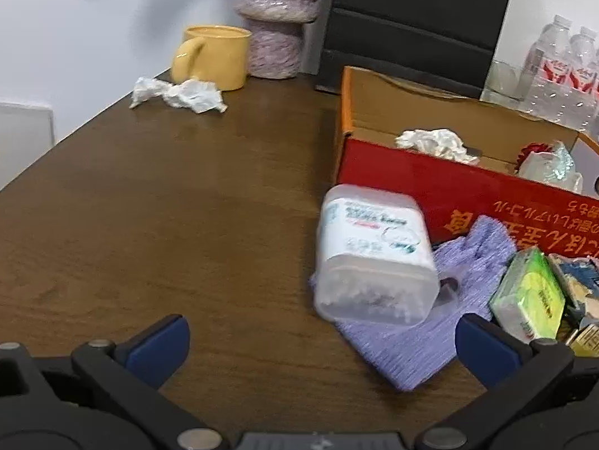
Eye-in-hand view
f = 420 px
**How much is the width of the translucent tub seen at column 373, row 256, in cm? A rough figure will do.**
It's about 6 cm across.

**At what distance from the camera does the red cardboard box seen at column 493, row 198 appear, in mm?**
290 mm from the camera.

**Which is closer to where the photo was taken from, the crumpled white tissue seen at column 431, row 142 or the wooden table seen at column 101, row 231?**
The wooden table is nearer the lens.

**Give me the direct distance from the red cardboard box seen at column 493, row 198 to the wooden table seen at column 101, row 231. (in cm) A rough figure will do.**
approx 28 cm

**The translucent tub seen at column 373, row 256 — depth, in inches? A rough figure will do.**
Close to 8 in.

